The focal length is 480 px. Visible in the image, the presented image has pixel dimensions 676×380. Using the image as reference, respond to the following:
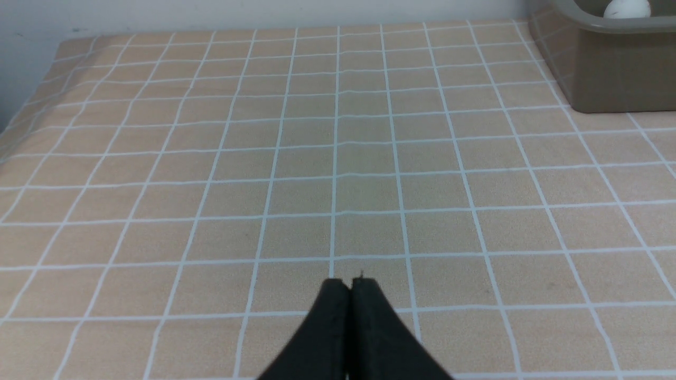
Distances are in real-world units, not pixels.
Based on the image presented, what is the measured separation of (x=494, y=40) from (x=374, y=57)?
124 millimetres

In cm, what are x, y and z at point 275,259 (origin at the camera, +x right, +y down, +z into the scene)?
(-3.9, 3.9, 28.9)

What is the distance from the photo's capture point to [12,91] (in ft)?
2.048

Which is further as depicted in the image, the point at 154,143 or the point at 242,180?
the point at 154,143

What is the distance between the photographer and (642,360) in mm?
237

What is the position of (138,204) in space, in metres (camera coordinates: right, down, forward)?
(-0.138, 0.006, 0.328)

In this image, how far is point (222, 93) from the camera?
16.66 inches

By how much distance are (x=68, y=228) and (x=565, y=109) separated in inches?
14.98

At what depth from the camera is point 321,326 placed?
90 mm

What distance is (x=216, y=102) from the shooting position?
1.357ft

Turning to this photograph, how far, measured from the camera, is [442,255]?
0.287m

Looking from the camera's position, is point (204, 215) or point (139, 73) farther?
point (139, 73)

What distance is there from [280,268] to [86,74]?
1.019 ft

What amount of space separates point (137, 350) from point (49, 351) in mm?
47

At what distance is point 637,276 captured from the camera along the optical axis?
0.273 metres

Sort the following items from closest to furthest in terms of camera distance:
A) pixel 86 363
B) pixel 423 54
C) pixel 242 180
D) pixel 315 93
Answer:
pixel 86 363 → pixel 242 180 → pixel 315 93 → pixel 423 54

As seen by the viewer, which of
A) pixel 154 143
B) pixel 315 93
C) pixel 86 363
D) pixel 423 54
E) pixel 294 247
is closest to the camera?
pixel 86 363

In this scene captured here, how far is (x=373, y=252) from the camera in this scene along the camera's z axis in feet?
0.955

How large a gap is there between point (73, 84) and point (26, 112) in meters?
0.050

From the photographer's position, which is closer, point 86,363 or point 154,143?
point 86,363

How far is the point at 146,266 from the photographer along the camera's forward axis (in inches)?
11.46

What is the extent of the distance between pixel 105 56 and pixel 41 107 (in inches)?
3.65

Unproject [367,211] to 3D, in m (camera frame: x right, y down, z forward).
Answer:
(0.018, 0.011, 0.315)
